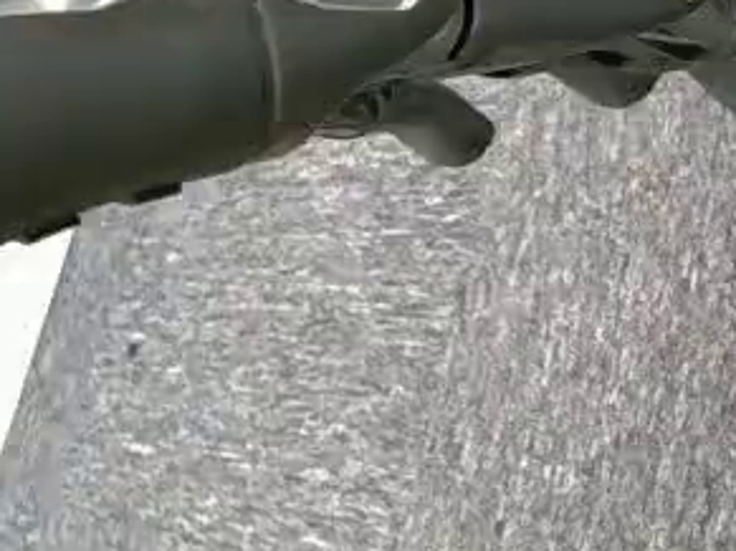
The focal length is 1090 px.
(1) Please tell me the depth of pixel (555, 549) as seen from the camera.
Solution: Close to 71.8 cm.
(2) Is pixel (466, 319) or pixel (56, 461) the nearer one?
Solution: Closer: pixel (466, 319)
(3) the depth at pixel (507, 377)?
Solution: Estimated at 79.7 cm.
(4) Which object has the greater depth, pixel (666, 377) or pixel (226, 218)?
Solution: Pixel (226, 218) sits farther back.
(5) Can you tell how far pixel (82, 380) is from the camera?
Solution: I'd say 115.8 cm.
(6) Measure how far pixel (555, 549) and pixel (666, 377) are from each other.
Solution: Estimated: 14.0 cm.
